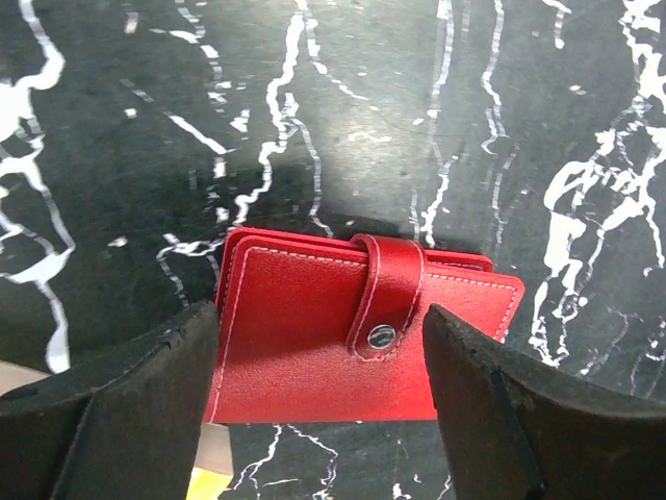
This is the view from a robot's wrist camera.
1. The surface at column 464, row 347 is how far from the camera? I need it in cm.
around 10.3 cm
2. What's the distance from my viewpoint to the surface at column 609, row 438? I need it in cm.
around 5.1 cm
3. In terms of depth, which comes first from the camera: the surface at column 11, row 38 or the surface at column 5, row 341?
the surface at column 11, row 38
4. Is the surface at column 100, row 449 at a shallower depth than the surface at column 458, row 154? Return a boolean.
true
